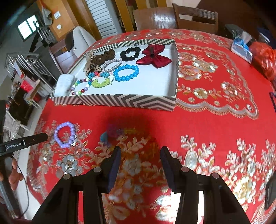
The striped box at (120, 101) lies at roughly 0.169 m from the camera.
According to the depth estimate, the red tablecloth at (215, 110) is 0.149 m from the camera.
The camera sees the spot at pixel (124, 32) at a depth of 0.871 m.
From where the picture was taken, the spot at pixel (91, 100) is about 0.185 m away.
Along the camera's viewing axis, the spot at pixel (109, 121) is 0.181 m out.
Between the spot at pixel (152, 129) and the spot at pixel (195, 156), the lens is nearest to the spot at pixel (195, 156).
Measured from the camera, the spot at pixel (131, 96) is 0.147 m away.
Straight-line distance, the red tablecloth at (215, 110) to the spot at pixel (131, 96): 0.144 m.
